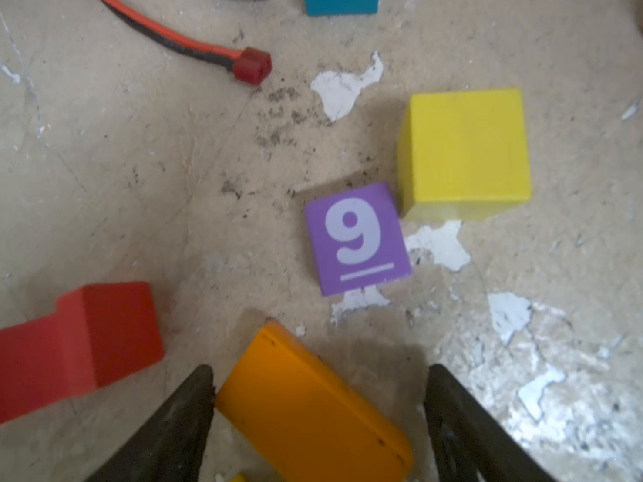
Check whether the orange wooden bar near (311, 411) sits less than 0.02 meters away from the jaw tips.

Yes.

